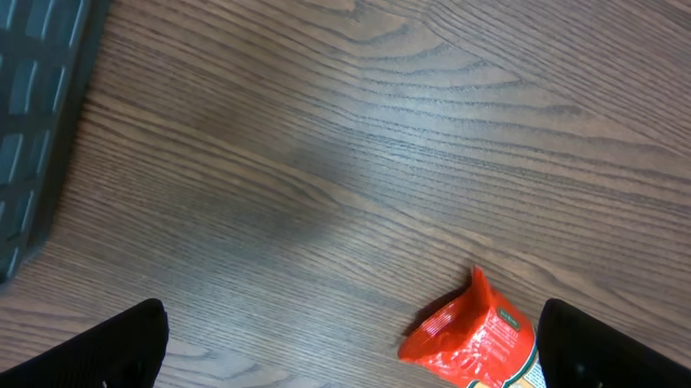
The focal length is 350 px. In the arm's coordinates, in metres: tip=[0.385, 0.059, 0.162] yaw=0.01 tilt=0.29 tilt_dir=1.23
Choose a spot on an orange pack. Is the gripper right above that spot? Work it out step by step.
Orange pack: at (471, 344)
Where the gripper would land: (323, 198)
Gap right in the picture: about 0.110 m
Gap up in the picture: about -0.108 m
Picture right, in the arm's axes = (cos(yaw), sin(yaw)) = (cos(0.01), sin(0.01)) = (1.000, 0.010)
Picture up, in the arm's axes = (-sin(yaw), cos(yaw)) = (-0.010, 1.000)
Move = gap right * picture right + gap up * picture up = 0.110 * (1.000, 0.010) + (-0.108) * (-0.010, 1.000) = (0.111, -0.107) m
Target = tip + move = (0.385, 0.059) + (0.111, -0.107) = (0.496, -0.048) m
Length of the move = sqrt(0.111^2 + (-0.107)^2) = 0.154 m
Lined up (within 0.02 m)? 0.154 >= 0.02, so no
